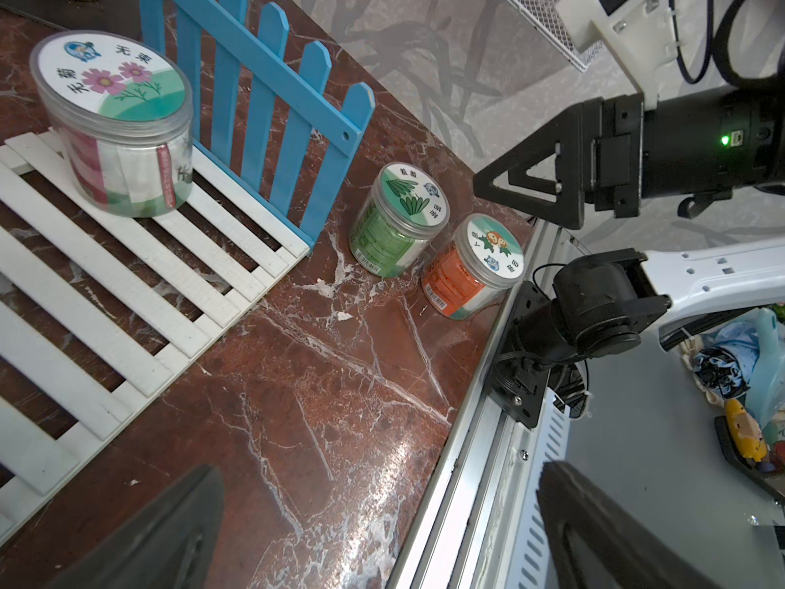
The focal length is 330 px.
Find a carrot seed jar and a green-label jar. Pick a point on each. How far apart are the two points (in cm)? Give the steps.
Carrot seed jar: at (475, 268), depth ≈ 33.3 cm
Green-label jar: at (403, 215), depth ≈ 31.2 cm
Offset across the image ≈ 8.7 cm
Depth offset = 33.3 - 31.2 = 2.1 cm
Straight-line distance = sqrt(offset across the image^2 + depth offset^2) = sqrt(8.7^2 + 2.1^2) = 8.9 cm
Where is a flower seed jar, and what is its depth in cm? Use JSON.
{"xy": [115, 94], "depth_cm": 20.9}
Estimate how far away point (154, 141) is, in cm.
22.1
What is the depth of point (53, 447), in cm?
18.7
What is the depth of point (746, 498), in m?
0.48
